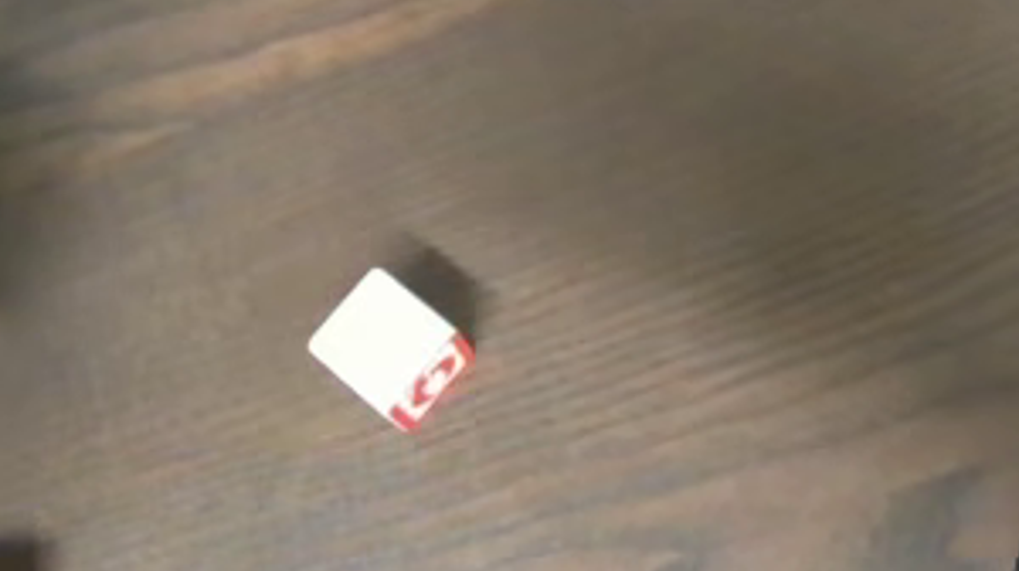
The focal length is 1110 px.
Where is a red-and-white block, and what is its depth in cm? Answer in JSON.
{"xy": [388, 344], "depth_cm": 30.0}
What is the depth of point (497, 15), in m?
0.368
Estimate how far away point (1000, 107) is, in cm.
32.3
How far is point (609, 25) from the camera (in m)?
0.359
